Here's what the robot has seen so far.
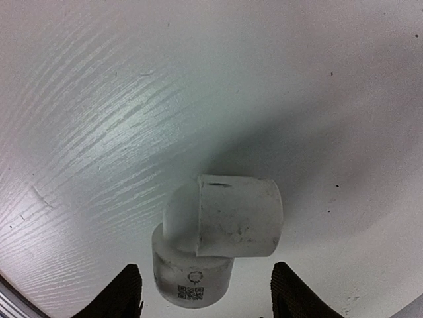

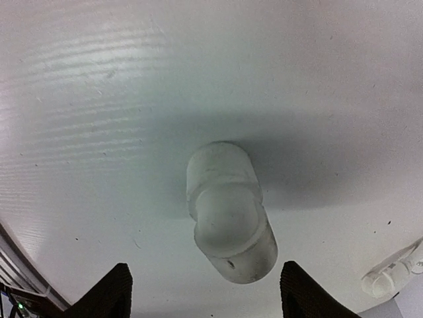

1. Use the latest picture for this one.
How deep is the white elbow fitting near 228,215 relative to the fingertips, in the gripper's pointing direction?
~0.8 cm.
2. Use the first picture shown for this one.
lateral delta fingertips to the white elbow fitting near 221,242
Right by 0.3 cm.
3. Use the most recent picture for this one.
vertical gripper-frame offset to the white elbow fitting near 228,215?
Up by 2.8 cm.
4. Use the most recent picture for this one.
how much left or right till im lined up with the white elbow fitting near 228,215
Right by 0.6 cm.
